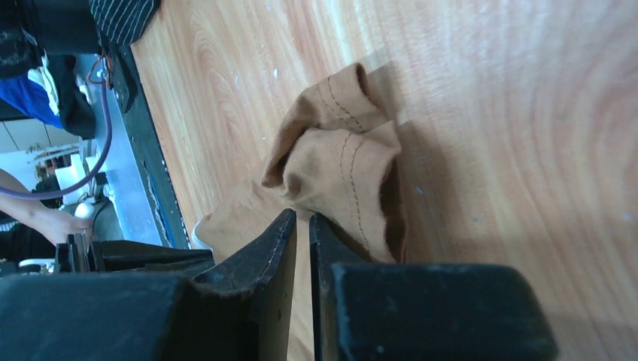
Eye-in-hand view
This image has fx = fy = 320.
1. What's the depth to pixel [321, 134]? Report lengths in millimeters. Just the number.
120
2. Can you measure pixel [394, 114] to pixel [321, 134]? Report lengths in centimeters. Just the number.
2.7
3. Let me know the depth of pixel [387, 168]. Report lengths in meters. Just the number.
0.099
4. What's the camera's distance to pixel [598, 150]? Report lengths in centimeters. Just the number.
7.0
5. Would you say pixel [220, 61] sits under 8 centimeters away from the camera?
no
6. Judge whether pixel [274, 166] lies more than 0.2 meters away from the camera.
no
